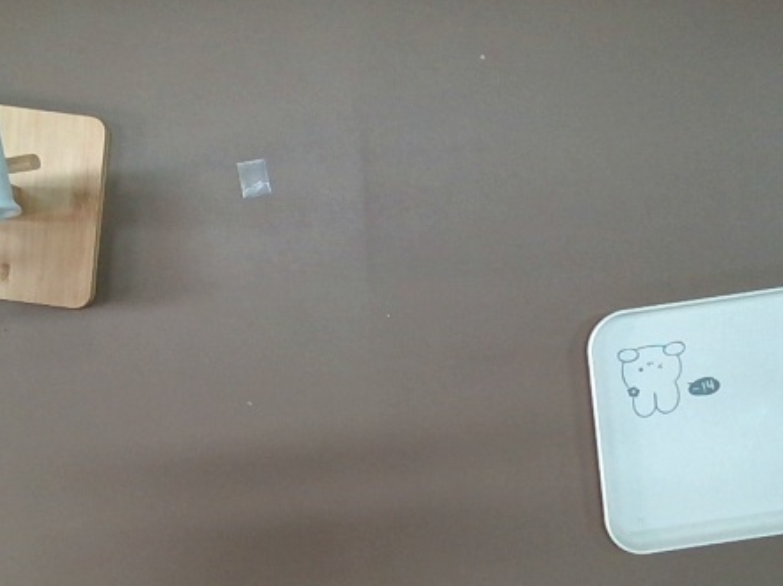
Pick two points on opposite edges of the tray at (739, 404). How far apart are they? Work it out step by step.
Real size ~ 21.5 cm
Opposite edges: (731, 296), (765, 535)
Size in the image = sqrt((765 - 731)**2 + (535 - 296)**2) = 241 px
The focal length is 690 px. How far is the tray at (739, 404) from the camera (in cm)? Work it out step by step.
Distance = focal length * real size / size in the image = 690 * 21.5 / 241 = 61.6 cm
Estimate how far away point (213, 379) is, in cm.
59.4
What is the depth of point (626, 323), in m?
0.589
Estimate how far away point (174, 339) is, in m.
0.591
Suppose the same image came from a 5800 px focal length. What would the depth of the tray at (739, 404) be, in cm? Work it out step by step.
Distance = focal length * real size / size in the image = 5800 * 21.5 / 241 = 517.4 cm
